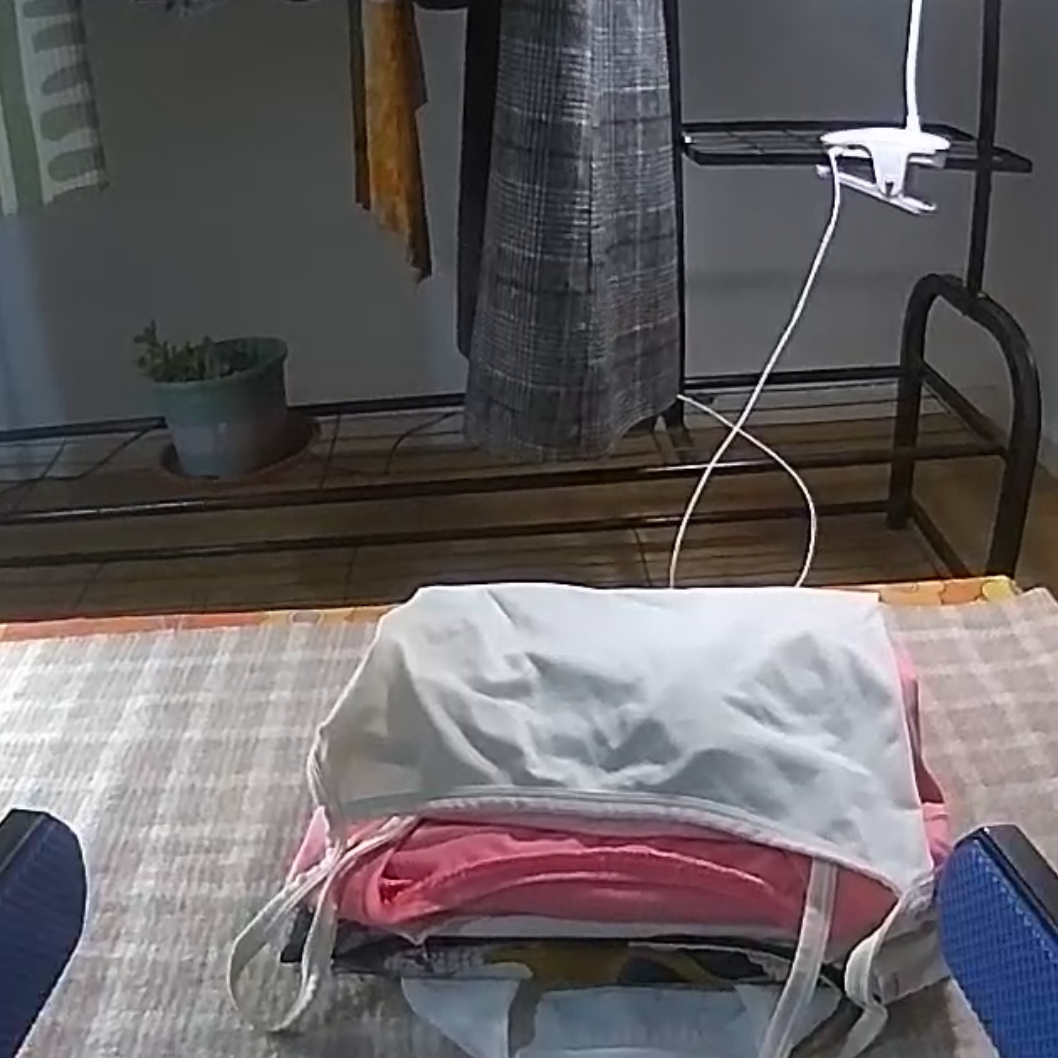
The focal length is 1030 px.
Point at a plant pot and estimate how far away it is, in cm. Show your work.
Location: (229, 424)
Edge pixels: (170, 431), (284, 390)
Span in pixels = √((284 − 170)² + (431 − 390)²) = 121 px
True span ≈ 13.0 cm
Depth = focal length × true span ÷ span in pixels = 1030 × 13.0 ÷ 121 = 110.7 cm
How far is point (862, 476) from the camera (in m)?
1.441
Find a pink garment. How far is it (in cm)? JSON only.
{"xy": [454, 872], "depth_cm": 39.3}
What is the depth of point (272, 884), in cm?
47.0
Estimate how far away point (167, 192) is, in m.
1.478
